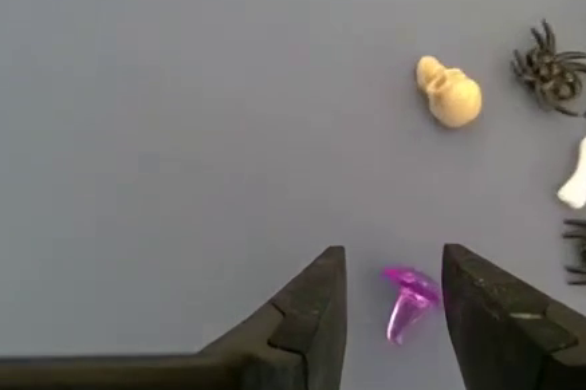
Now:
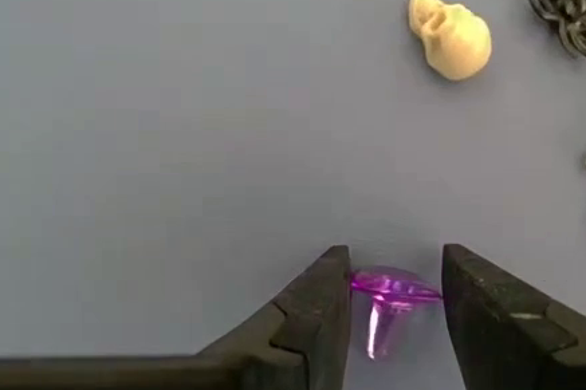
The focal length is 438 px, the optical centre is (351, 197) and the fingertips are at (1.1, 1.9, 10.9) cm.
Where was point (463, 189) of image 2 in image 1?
[457, 214]
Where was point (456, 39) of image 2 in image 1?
[455, 95]
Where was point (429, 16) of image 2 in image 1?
[433, 77]
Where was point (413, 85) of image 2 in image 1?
[417, 130]
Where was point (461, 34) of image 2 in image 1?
[459, 91]
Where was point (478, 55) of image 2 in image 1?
[471, 108]
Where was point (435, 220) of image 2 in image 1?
[428, 238]
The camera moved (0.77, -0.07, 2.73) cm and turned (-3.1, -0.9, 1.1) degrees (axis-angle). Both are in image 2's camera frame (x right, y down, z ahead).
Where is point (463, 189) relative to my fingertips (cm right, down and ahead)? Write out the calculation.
Same point in image 1: (457, 214)
Lens distortion: small
Without the rotation = (457, 214) rotated by (3.1, 0.9, -1.1) degrees = (464, 188)
Parallax in x = 464 − 463 = 1 px, too small to triangulate
Estimated depth ≈ 11.5 cm
Right of the camera = (x − centre x) × depth / focal length = (463 − 351) × 11.5 / 438 = 2.9 cm
Down from the camera = (y − centre y) × depth / focal length = (189 − 197) × 11.5 / 438 = -0.2 cm
Offset = (right, down, depth) − fingertips = (2.9, -0.2, 11.5) − (1.1, 1.9, 10.9) = (1.8, -2.1, 0.6) cm
If I closed now, would that point be between the fingertips? maybe
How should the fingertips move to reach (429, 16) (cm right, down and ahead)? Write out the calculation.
Same point in image 1: (433, 77)
Lens distortion: small
Without the rotation = (433, 77) rotated by (3.1, 0.9, -1.1) degrees = (439, 49)
Parallax in y = 49 − 16 = 33 px
Pixels from centre = 49 − 197 = -148 px
Depth = (focal length × move down − pixels from centre × move ahead) / parallax = (438 × (-0.07) − (-148) × 2.73) / 33 = (-30.66 − (-404.04)) / 33 = 373.38 / 33 = 11.3 cm
Right of the camera = (x − centre x) × depth / focal length = (429 − 351) × 11.3 / 438 = 2.0 cm
Down from the camera = (y − centre y) × depth / focal length = (16 − 197) × 11.3 / 438 = -4.7 cm
Offset = (right, down, depth) − fingertips = (2.0, -4.7, 11.3) − (1.1, 1.9, 10.9) = (0.9, -6.6, 0.4) cm
If I closed now, would that point be between the fingertips? no
